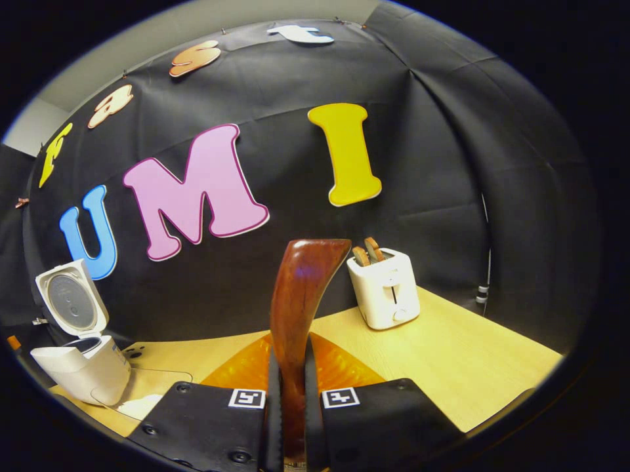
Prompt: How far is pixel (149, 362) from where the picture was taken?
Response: 0.401m

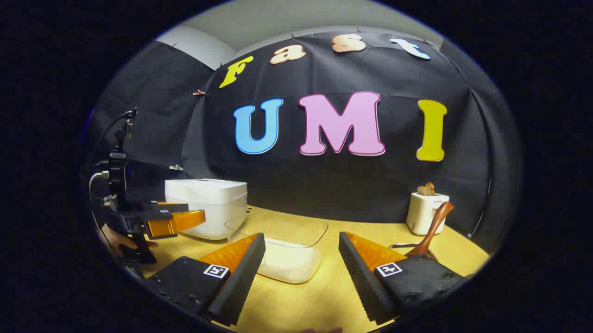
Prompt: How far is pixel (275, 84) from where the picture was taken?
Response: 0.684m

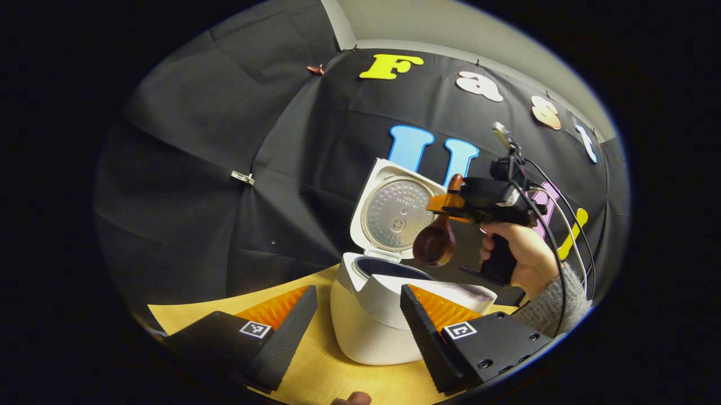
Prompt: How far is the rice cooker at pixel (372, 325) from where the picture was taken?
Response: 0.159m

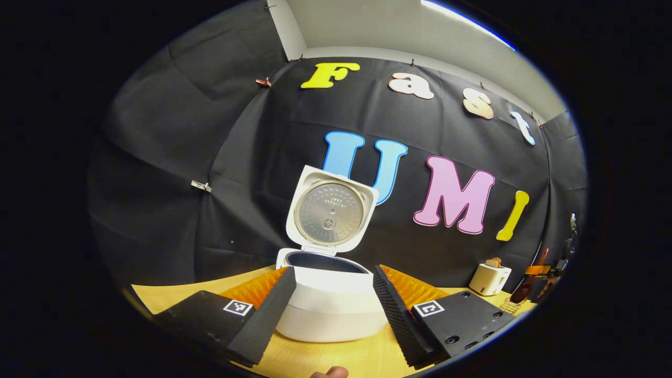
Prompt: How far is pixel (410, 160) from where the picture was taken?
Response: 0.604m

